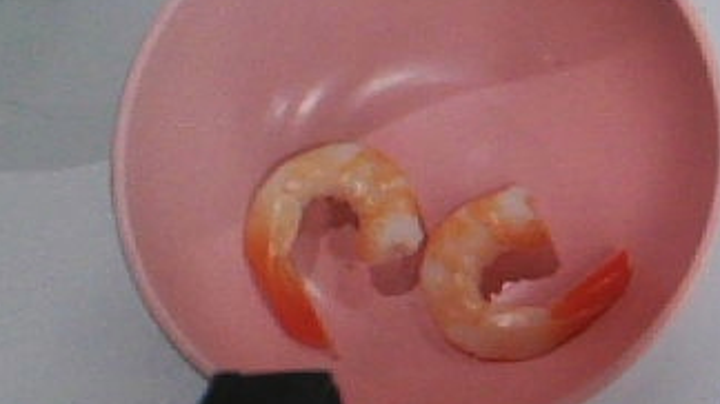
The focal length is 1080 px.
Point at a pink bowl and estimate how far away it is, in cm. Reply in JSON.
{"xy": [458, 18], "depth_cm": 28.4}
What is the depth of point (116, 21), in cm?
31.2
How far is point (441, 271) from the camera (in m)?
0.268
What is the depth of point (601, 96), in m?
0.274
